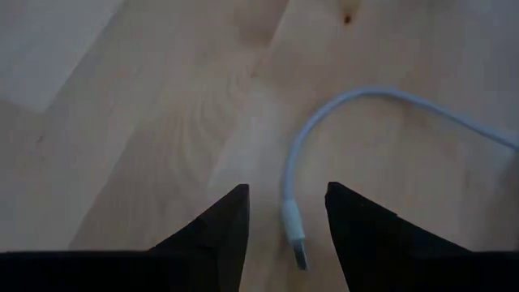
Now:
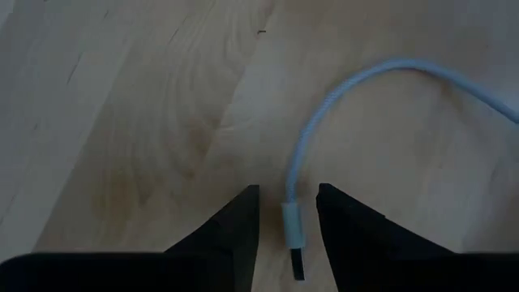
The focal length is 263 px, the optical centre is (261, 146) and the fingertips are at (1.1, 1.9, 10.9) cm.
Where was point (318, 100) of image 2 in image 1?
[301, 122]
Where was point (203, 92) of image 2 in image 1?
[212, 122]
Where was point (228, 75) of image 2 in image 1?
[231, 108]
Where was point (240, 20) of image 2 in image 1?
[238, 69]
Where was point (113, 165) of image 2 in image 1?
[136, 182]
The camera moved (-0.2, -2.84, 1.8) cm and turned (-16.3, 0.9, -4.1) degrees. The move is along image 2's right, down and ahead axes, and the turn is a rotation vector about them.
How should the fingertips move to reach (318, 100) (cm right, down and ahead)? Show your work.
Same point in image 1: (301, 122)
Lens distortion: small
Without the rotation = (301, 122) rotated by (16.3, -0.9, 4.1) degrees = (304, 46)
Shift in y = 46 - 100 = -54 px
Pixels from centre = 46 - 146 = -100 px
Depth = (focal length * move down - pixels from centre * move ahead) / shift = (263 * (-2.84) - (-100) * 1.8) / (-54) = (-746.92 - (-180)) / (-54) = -566.92 / (-54) = 10.5 cm
Right of the camera = (x - centre x) * depth / focal length = (318 - 261) * 10.5 / 263 = 2.3 cm
Down from the camera = (y - centre y) * depth / focal length = (100 - 146) * 10.5 / 263 = -1.8 cm
Offset = (right, down, depth) - fingertips = (2.3, -1.8, 10.5) - (1.1, 1.9, 10.9) = (1.2, -3.7, -0.4) cm
Between the fingers? no
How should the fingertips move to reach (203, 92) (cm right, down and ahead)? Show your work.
Same point in image 1: (212, 122)
Lens distortion: small
Without the rotation = (212, 122) rotated by (16.3, -0.9, 4.1) degrees = (209, 38)
Shift in y = 38 - 92 = -54 px
Pixels from centre = 38 - 146 = -108 px
Depth = (focal length * move down - pixels from centre * move ahead) / shift = (263 * (-2.84) - (-108) * 1.8) / (-54) = (-746.92 - (-194.4)) / (-54) = -552.52 / (-54) = 10.2 cm
Right of the camera = (x - centre x) * depth / focal length = (203 - 261) * 10.2 / 263 = -2.2 cm
Down from the camera = (y - centre y) * depth / focal length = (92 - 146) * 10.2 / 263 = -2.1 cm
Offset = (right, down, depth) - fingertips = (-2.2, -2.1, 10.2) - (1.1, 1.9, 10.9) = (-3.3, -4.0, -0.7) cm
Between the fingers? no
